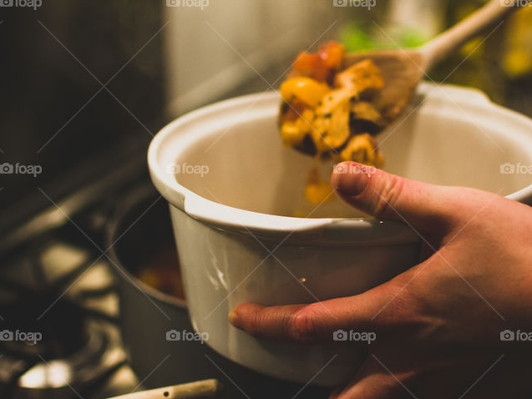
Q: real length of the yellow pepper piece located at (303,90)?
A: I'd say 1.0 in.
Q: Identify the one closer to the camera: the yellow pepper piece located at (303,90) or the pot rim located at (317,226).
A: The pot rim, by the look of it.
